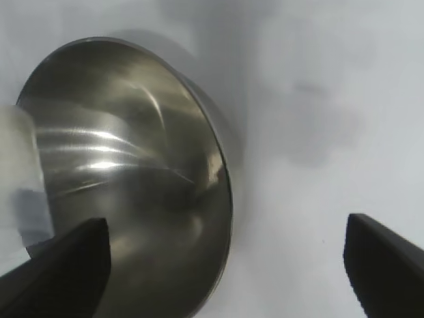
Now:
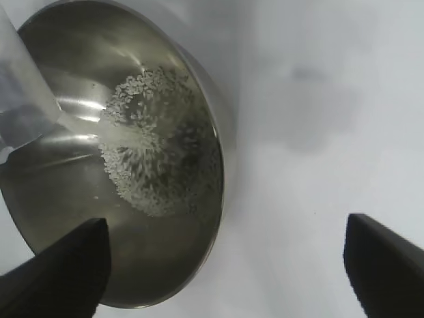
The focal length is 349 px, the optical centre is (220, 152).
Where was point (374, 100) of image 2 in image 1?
[379, 128]
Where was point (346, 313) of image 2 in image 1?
out of view
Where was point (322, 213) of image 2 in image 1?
[332, 240]
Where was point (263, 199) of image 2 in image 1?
[272, 226]
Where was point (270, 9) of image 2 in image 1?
[275, 42]
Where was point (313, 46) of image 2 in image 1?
[317, 77]
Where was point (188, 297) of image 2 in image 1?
out of view
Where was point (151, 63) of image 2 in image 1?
[161, 94]
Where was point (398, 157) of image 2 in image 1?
[405, 184]
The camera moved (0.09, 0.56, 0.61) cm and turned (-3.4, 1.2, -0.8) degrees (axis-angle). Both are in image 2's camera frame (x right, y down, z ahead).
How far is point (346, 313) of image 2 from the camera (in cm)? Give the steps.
In image 1: out of view, so can't triangulate
Depth ≈ 25.0 cm
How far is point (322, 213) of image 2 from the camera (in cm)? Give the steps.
In image 1: (332, 240)
Lens distortion: small
With the camera's turn undone = (332, 240) rotated by (3.4, -1.2, 0.8) degrees = (322, 219)
Shift in y = 219 - 213 = 6 px, too small to triangulate
Depth ≈ 25.0 cm
